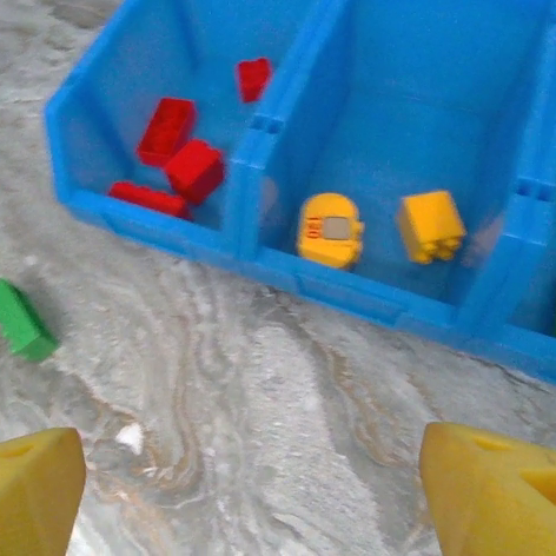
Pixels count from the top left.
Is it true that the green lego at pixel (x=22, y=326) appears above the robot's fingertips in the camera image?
yes
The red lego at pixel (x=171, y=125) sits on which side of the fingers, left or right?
left
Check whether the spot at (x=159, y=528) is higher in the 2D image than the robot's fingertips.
no
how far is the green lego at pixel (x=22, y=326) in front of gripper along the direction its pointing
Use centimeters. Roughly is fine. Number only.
21
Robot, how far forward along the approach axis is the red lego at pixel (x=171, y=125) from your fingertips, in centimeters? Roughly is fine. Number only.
35
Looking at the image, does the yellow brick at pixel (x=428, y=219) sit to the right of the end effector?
yes
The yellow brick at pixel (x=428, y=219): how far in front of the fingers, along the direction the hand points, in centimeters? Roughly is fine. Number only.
24
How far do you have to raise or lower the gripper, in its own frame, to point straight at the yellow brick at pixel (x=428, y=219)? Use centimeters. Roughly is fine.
down by 3
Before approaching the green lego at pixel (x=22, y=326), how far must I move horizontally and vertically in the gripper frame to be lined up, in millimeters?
left by 163, down by 104
